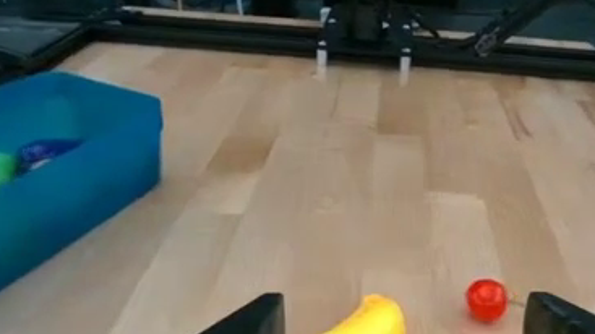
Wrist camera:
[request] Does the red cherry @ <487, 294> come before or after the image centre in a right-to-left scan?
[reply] Before
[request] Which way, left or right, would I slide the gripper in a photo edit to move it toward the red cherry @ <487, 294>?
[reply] Right
